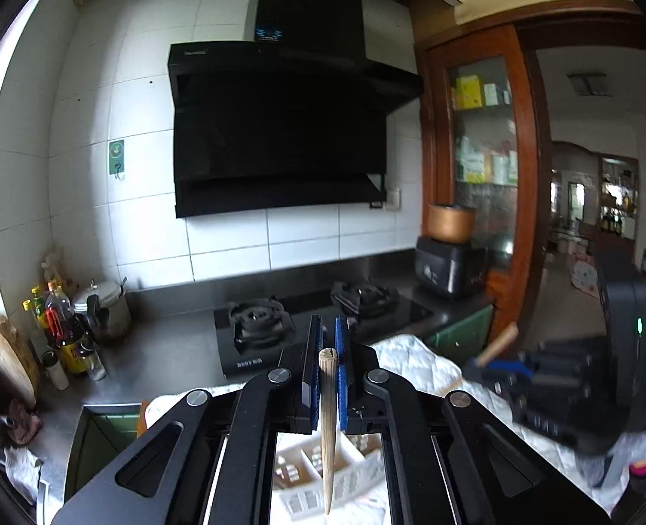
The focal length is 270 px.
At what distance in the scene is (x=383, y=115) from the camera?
3.365ft

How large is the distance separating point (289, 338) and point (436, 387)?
46.5 cm

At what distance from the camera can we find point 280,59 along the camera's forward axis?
60.7 cm

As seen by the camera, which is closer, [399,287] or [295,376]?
[295,376]

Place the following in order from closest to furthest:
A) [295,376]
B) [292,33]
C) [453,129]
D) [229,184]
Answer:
[295,376], [292,33], [229,184], [453,129]

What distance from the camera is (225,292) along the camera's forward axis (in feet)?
3.333

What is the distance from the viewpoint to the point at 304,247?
1143 millimetres

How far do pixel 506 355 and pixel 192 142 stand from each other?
62.60 inches

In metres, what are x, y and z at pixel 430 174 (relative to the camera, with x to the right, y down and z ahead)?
(0.569, -0.465, 1.267)

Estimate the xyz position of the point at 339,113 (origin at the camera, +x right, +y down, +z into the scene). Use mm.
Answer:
(64, -596, 946)

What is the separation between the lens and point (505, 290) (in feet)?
3.178

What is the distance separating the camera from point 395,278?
1.256 metres

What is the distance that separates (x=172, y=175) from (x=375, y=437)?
1009 millimetres

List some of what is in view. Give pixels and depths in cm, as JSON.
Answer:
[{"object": "white basket", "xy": [353, 481], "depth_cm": 26.0}]

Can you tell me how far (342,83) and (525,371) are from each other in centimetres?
95.1

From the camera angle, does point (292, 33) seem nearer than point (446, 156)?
Yes

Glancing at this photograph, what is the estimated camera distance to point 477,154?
1048 millimetres

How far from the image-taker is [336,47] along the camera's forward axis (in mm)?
651
